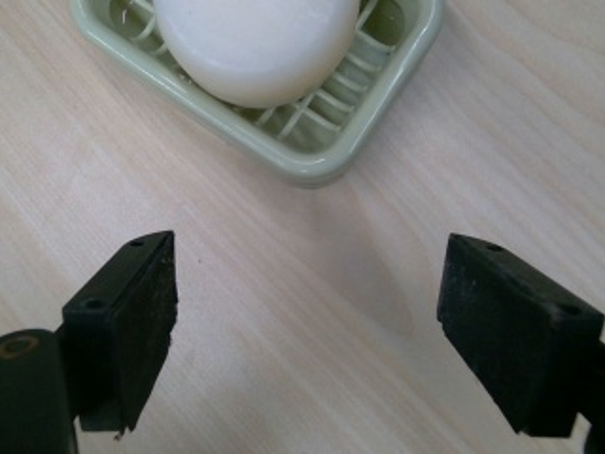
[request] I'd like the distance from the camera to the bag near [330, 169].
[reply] I don't see any bag in this image.
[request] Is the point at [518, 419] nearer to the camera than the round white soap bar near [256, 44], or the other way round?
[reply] Closer: the point at [518, 419]
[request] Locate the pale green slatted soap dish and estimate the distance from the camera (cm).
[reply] [311, 150], 15.5 cm
